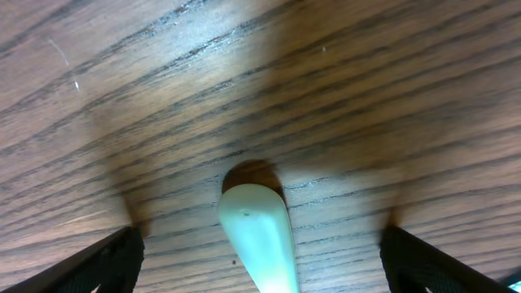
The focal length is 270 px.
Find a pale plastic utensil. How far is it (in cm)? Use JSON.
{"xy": [254, 219], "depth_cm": 7.9}
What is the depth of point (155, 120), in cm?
7.5
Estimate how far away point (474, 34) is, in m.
0.060
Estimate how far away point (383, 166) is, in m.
0.080
